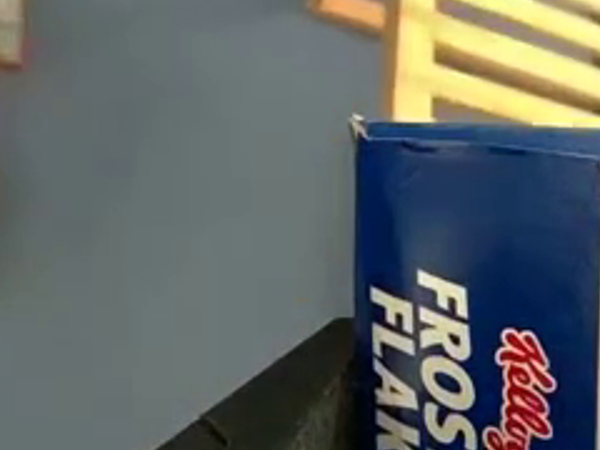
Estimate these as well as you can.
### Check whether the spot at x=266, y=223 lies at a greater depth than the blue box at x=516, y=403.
Yes

